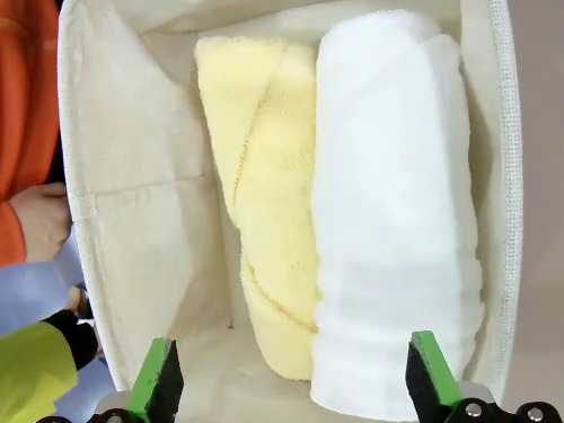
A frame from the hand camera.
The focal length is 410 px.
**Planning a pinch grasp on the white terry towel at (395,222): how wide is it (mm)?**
81 millimeters

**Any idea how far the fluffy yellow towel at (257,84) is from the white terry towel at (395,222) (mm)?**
114 millimeters

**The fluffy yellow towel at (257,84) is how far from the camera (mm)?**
227 millimeters

